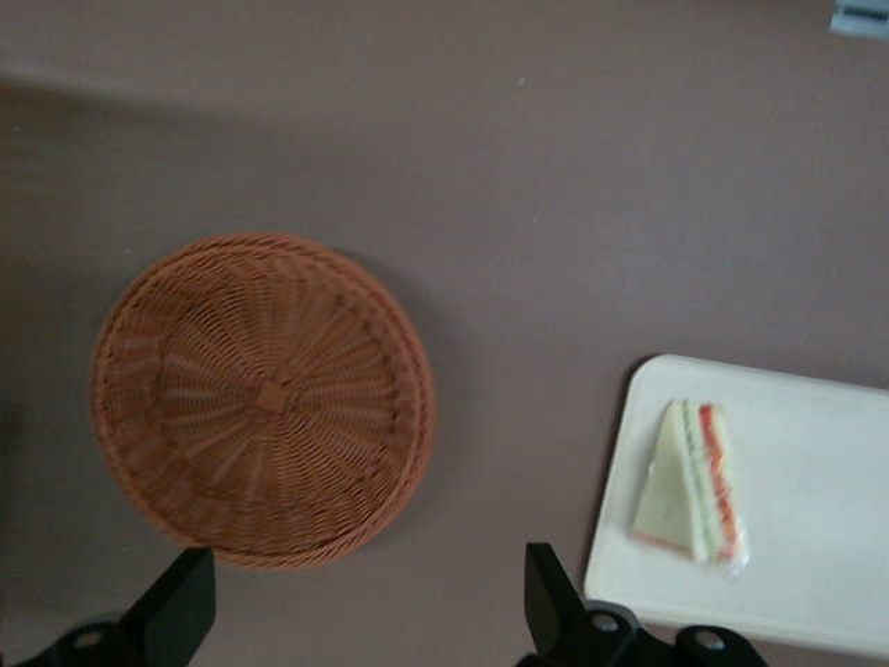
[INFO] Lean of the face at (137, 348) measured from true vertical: 35 deg
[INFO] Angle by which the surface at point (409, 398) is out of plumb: 31 deg
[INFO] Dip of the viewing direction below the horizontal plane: 83 deg
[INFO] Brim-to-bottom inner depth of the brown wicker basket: 5 centimetres
